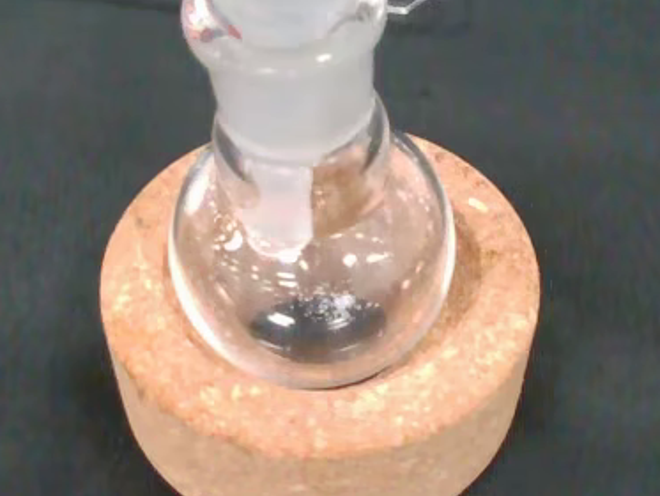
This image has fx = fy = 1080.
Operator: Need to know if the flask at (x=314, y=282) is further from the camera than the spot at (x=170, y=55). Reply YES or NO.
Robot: NO
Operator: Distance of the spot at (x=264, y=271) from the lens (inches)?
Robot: The depth is 8.4 inches.
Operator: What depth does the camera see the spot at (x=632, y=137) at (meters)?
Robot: I'd estimate 0.292 meters.
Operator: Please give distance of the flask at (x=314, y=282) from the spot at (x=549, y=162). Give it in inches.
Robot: Just about 4.0 inches.
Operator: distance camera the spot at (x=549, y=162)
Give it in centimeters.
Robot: It's roughly 28.7 centimeters from the lens.
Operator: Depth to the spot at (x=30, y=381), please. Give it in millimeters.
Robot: 251 millimeters, roughly.
